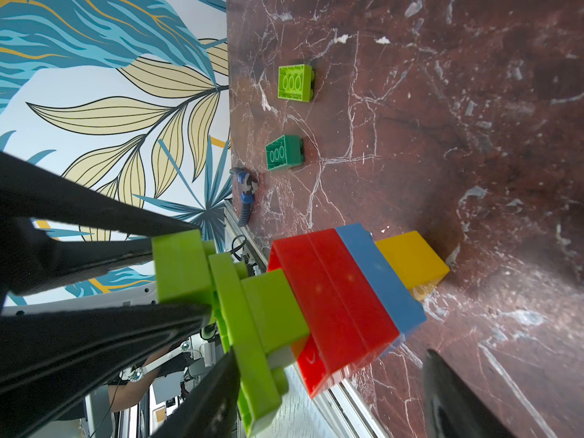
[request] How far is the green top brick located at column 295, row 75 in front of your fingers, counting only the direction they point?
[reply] roughly 25.1 centimetres
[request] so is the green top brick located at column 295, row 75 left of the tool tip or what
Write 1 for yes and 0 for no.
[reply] 1
